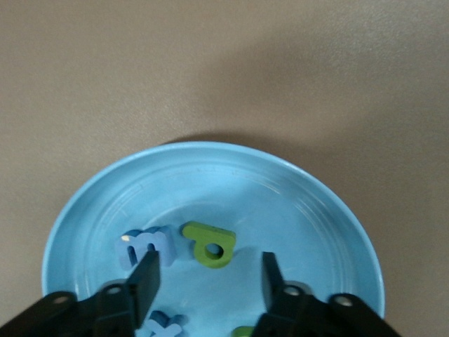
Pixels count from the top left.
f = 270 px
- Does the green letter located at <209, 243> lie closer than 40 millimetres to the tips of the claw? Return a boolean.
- True
